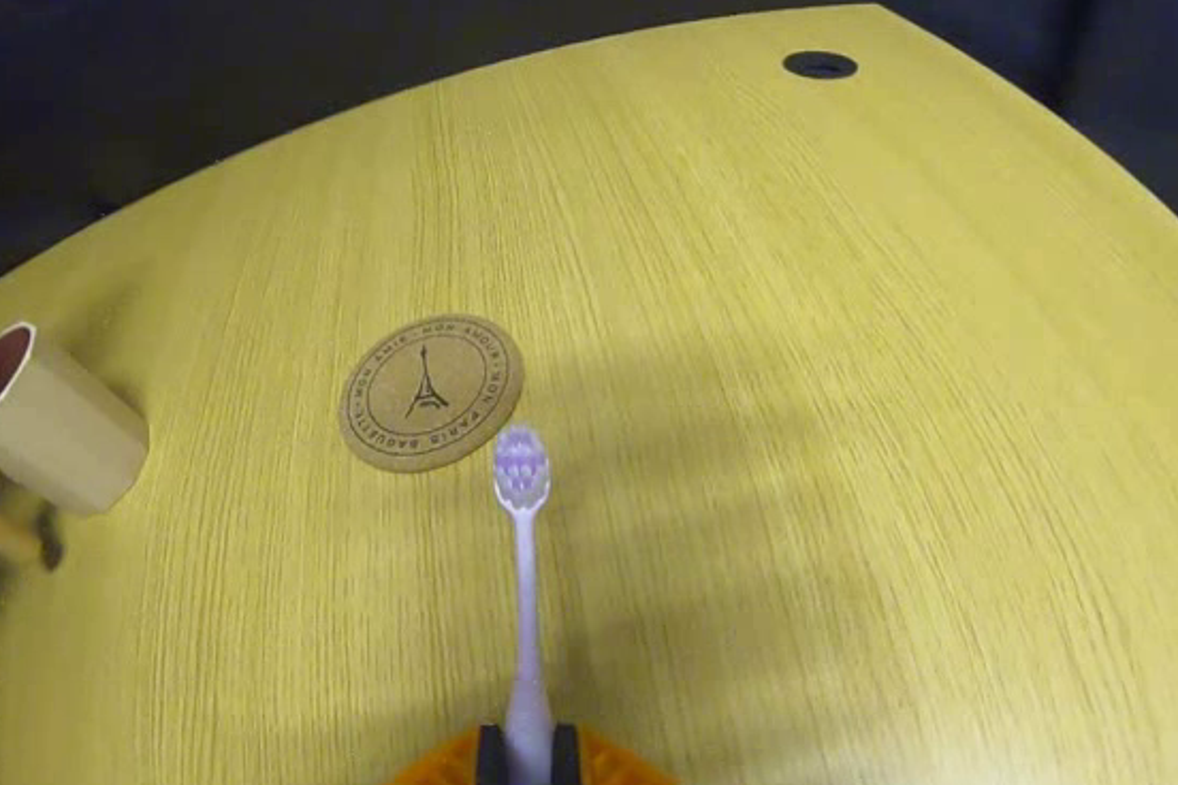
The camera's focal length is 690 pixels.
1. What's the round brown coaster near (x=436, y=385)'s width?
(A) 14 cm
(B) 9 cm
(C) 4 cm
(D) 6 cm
B
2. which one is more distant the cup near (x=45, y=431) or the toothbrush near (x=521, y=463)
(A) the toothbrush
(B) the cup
B
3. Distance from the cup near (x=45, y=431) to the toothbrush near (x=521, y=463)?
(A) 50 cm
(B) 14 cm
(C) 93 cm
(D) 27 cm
D
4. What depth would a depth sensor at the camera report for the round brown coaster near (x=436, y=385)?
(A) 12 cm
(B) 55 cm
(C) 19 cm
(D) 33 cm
D
